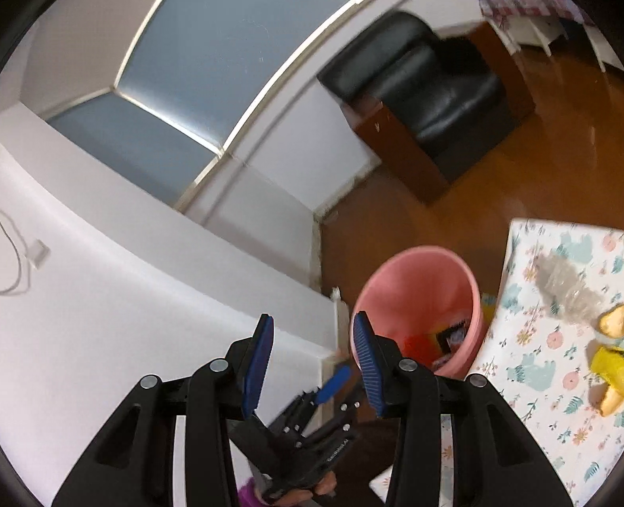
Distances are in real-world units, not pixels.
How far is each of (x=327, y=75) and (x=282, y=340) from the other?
1503 millimetres

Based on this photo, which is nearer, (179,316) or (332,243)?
(179,316)

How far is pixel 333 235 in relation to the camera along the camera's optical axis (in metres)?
1.784

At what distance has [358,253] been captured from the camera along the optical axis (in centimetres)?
142.9

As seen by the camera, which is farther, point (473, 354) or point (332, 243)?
point (332, 243)

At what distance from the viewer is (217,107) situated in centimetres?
143.9

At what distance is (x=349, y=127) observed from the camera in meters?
1.587

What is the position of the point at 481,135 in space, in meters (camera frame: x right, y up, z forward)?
(0.784, 0.553, 0.830)

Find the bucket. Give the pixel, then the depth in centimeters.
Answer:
(419, 281), 41.8 centimeters

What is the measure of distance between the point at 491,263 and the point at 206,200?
1.432m

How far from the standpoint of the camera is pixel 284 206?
6.046 feet

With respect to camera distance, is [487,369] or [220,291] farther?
[220,291]

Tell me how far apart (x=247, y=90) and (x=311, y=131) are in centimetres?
56.2

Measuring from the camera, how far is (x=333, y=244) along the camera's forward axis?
1703 millimetres

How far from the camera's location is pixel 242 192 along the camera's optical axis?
1.584m

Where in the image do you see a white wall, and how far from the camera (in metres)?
[153, 312], 0.706 metres

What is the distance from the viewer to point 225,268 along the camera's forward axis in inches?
34.95

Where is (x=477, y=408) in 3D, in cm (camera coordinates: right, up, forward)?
(5.0, -4.7, 5.0)

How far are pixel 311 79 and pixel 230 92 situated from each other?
1.855 feet
